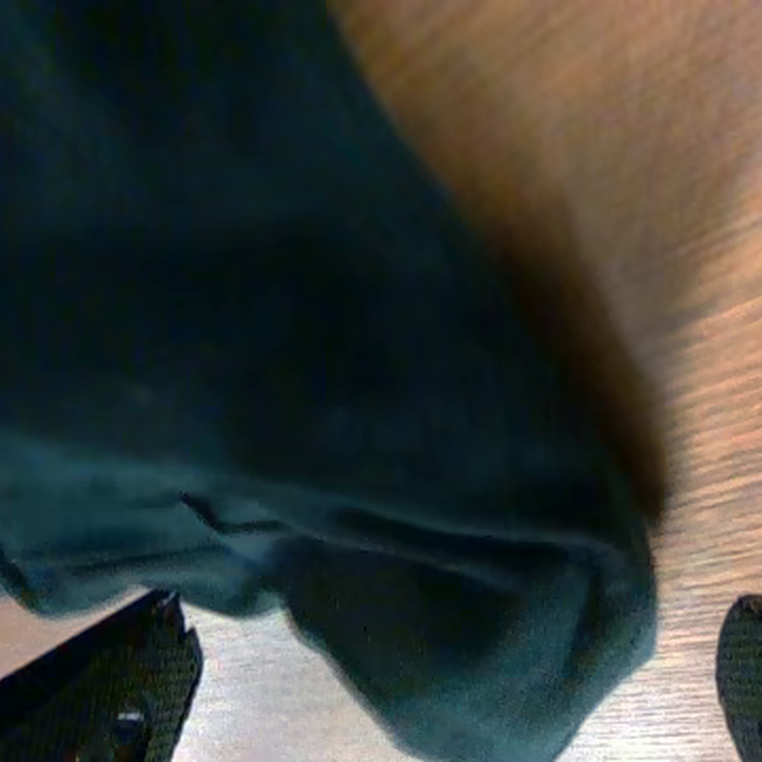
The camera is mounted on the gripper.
Q: Would moving the gripper 1.9 centimetres in its pointing direction leave it still before the dark fabric at pixel x=168, y=369? (yes/no)
A: Yes
Q: How much lateral travel brings the tool tip in line with the dark fabric at pixel x=168, y=369? Answer in cm.
A: Left by 4.9 centimetres
Q: According to the camera on the gripper, do we move up or down to point at the dark fabric at pixel x=168, y=369?
A: Up
